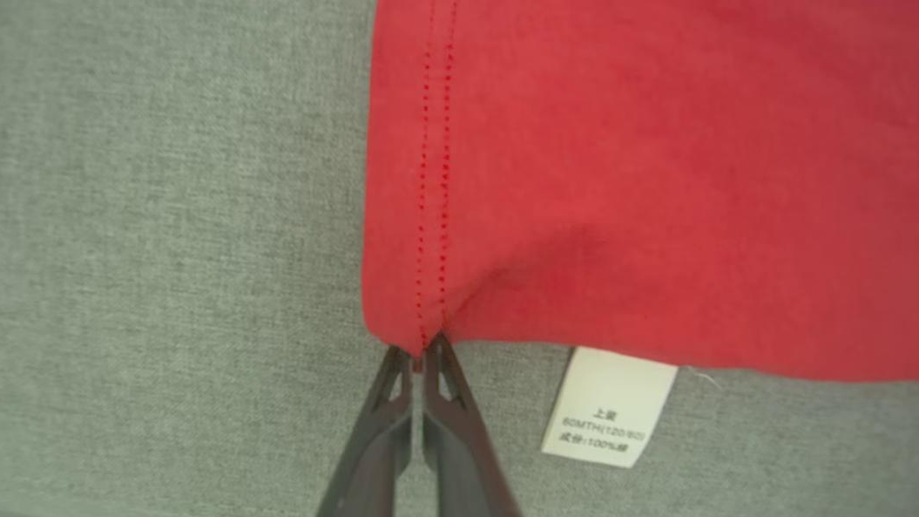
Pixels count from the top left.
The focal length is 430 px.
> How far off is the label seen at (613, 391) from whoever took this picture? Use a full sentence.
Seen from the camera, the label seen at (613, 391) lies at a depth of 10.4 cm.
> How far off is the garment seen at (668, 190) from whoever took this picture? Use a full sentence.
Seen from the camera, the garment seen at (668, 190) lies at a depth of 9.4 cm.
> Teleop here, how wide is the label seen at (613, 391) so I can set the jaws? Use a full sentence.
The label seen at (613, 391) is roughly 2.7 cm across.
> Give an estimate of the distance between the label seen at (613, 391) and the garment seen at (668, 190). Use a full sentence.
As the crow flies, the label seen at (613, 391) to the garment seen at (668, 190) is 4.9 cm.
